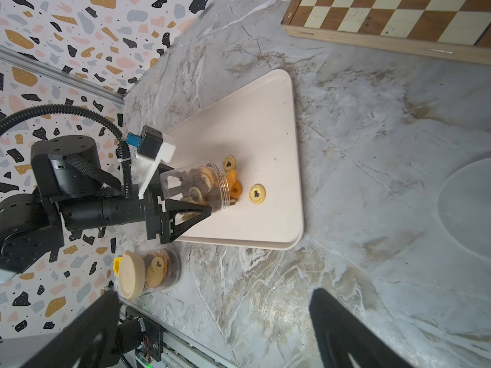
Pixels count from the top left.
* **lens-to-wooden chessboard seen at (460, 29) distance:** 18.4 cm.
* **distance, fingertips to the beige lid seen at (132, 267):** 36.6 cm.
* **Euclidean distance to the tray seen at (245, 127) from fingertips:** 32.3 cm.
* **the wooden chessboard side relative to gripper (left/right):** Right.
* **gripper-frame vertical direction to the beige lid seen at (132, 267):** Down.
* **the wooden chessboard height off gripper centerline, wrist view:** 12.0 cm up.
